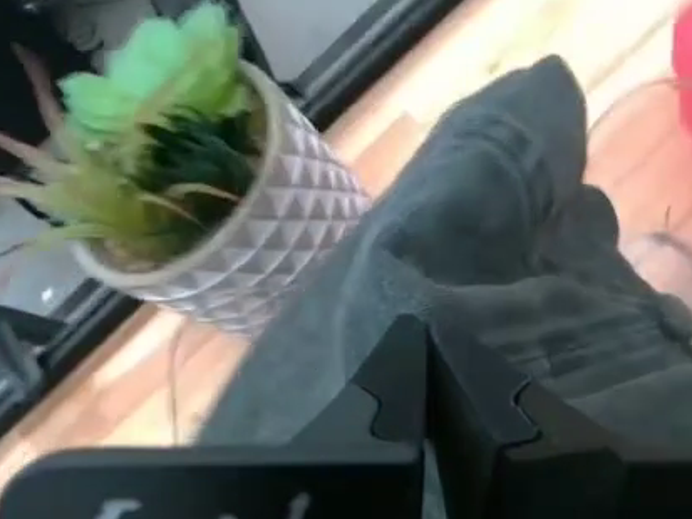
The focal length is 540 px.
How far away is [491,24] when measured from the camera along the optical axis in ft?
1.238

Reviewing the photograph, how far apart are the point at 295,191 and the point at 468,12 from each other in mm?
228

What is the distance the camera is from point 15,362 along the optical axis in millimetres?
400

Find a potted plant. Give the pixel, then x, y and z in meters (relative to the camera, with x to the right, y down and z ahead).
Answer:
(198, 178), at (-0.061, -0.034, 0.230)

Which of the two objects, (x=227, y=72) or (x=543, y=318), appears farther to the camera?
(x=227, y=72)

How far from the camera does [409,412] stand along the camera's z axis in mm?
67

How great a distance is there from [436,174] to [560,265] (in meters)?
0.045

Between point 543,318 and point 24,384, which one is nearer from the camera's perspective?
point 543,318

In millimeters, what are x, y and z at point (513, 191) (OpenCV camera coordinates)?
(45, -18, 143)

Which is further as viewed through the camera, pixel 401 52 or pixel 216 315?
pixel 401 52

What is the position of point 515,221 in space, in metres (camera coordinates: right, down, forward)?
(0.046, -0.010, 0.144)

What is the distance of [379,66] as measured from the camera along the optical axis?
0.394 meters

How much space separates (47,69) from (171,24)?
1917mm

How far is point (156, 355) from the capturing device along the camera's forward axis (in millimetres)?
390

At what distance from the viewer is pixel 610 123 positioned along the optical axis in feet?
1.020

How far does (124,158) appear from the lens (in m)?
0.220

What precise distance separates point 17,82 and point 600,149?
2020 millimetres

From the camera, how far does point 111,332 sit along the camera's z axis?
16.37 inches

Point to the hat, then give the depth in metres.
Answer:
(540,262), 0.151 metres
